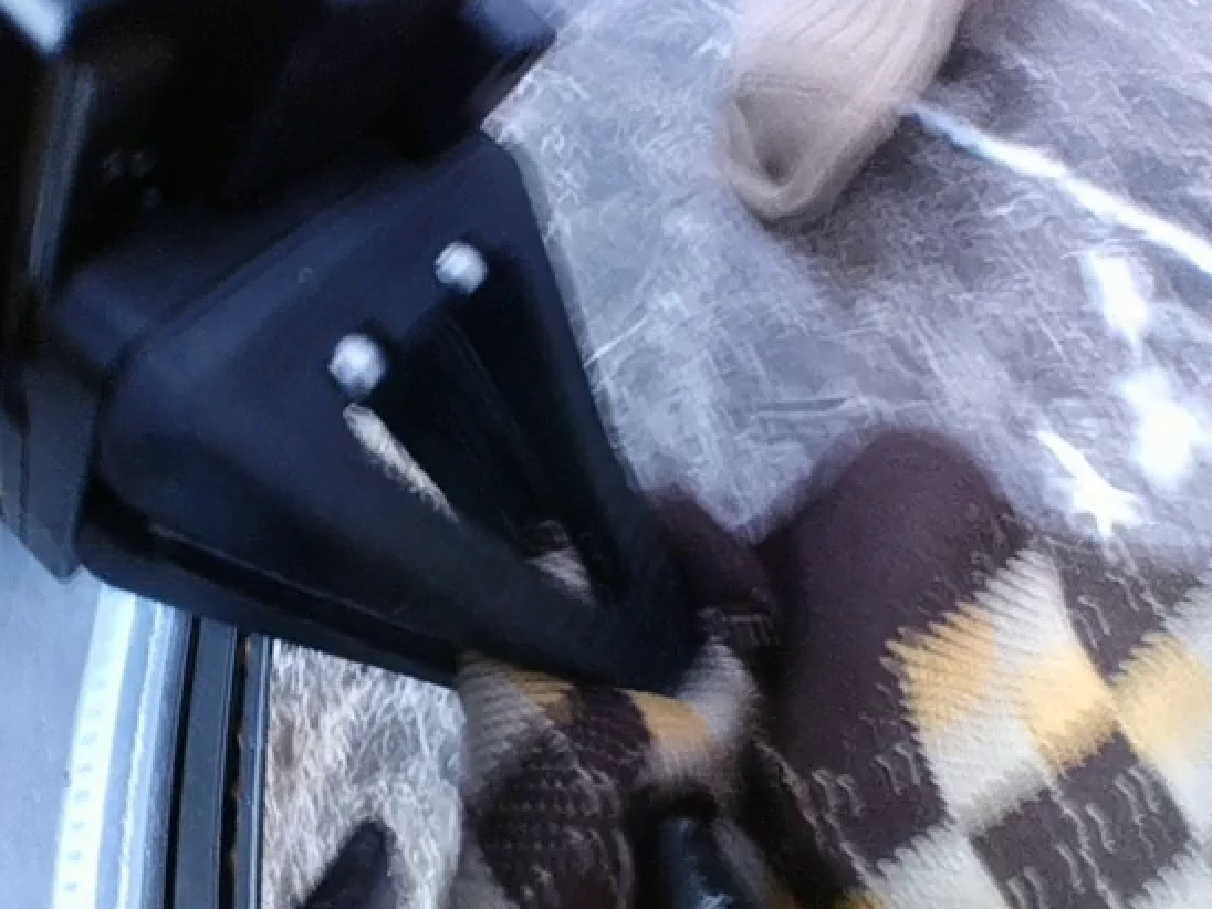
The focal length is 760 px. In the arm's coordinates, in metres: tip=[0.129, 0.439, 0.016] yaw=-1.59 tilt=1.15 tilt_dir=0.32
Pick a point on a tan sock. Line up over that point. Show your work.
Tan sock: pixel (848, 21)
Where the gripper would land: (601, 861)
Offset right in the picture ≈ 0.083 m
Offset up in the picture ≈ 0.137 m
Picture right, in the arm's axes = (cos(yaw), sin(yaw)) = (cos(-1.59), sin(-1.59)) = (-0.019, -1.000)
Picture up, in the arm's axes = (-sin(yaw), cos(yaw)) = (1.000, -0.019)
Move = offset right × picture right + offset up × picture up = 0.083 × (-0.019, -1.000) + 0.137 × (1.000, -0.019) = (0.135, -0.086) m
Goal = tip + move = (0.129, 0.439) + (0.135, -0.086) = (0.264, 0.353) m
Length of the move = √(0.135² + (-0.086)²) = 0.160 m
Lined up already (within 0.02 m)? 0.160 ≥ 0.02, so no
